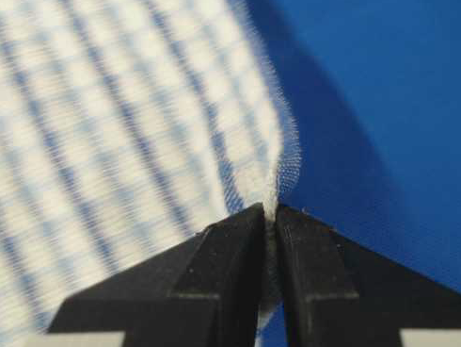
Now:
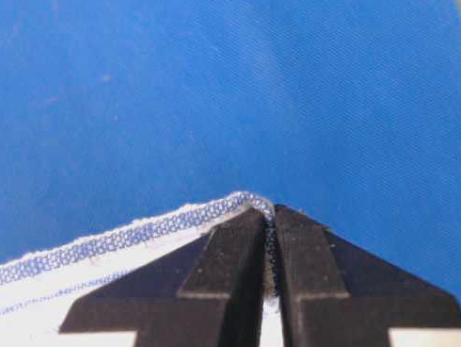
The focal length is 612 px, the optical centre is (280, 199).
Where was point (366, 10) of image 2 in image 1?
out of view
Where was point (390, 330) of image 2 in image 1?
on the gripper
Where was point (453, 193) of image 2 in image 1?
out of view
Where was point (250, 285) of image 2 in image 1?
on the gripper
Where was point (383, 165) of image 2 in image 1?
out of view
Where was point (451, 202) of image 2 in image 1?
out of view
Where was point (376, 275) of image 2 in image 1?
on the gripper
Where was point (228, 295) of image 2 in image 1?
on the gripper
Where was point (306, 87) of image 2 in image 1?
out of view
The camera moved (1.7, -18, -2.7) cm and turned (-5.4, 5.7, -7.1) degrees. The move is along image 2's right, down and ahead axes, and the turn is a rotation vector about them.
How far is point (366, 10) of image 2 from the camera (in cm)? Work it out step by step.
In image 1: out of view, so can't triangulate
Estimated depth ~ 29.1 cm
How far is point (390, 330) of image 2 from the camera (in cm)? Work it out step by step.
In image 1: it moves with the camera, so can't triangulate
Estimated depth ~ 8.0 cm
